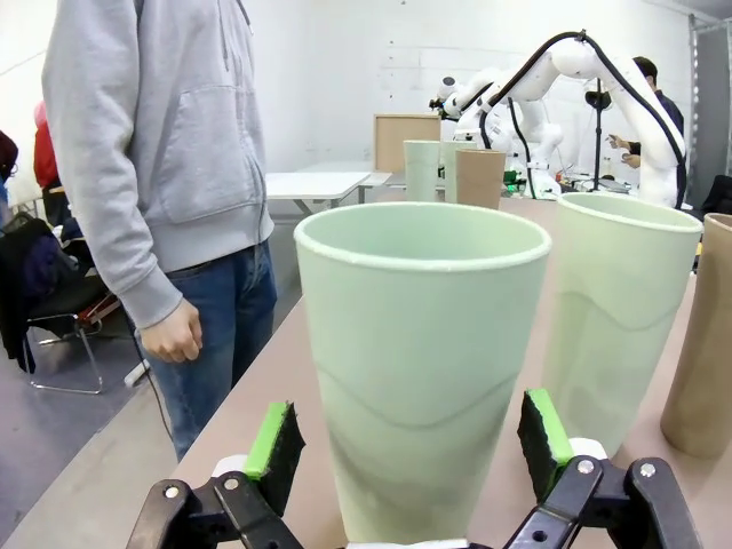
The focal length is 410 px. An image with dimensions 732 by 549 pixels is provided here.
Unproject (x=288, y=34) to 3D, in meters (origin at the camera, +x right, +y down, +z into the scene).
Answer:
(-0.604, -1.879, 2.740)

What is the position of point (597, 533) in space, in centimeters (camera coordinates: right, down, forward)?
(12.3, 13.5, 17.0)

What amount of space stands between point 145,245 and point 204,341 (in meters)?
0.206

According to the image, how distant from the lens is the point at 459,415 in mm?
120

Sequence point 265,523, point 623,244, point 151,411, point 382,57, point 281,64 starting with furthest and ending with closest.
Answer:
point 382,57 > point 281,64 > point 151,411 > point 623,244 > point 265,523

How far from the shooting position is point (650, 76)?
6.686 feet

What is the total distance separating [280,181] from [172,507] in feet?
5.112

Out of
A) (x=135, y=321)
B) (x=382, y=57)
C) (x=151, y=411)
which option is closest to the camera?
(x=135, y=321)

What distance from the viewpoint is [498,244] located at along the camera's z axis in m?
0.148

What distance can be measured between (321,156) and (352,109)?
1.700 ft

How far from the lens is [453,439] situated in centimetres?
12.5

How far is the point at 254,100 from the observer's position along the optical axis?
2.255 feet

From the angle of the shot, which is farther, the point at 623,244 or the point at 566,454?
the point at 623,244

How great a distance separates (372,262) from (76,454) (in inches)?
69.38

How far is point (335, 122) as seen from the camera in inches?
140.61

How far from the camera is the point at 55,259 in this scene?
5.893ft

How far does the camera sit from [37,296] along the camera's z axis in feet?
5.349

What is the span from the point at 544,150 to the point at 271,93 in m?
1.788

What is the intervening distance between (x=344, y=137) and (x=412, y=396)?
3754 mm

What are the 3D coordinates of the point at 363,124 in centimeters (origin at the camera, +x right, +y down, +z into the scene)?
(-4.5, -141.7, 355.4)

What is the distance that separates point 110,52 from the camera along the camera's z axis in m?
0.399

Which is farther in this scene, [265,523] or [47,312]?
[47,312]

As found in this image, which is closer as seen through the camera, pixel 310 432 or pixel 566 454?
pixel 566 454
